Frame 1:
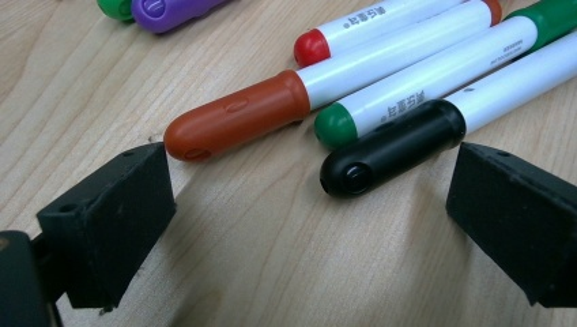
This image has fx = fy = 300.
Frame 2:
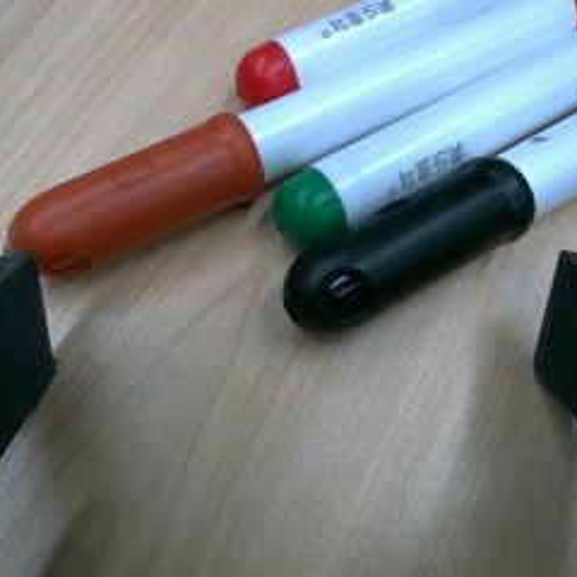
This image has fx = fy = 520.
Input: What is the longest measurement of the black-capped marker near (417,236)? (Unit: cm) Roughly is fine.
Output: I make the black-capped marker near (417,236) about 5 centimeters.
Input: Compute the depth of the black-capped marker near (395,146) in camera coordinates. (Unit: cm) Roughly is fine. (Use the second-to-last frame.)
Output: Depth: 9 centimeters.
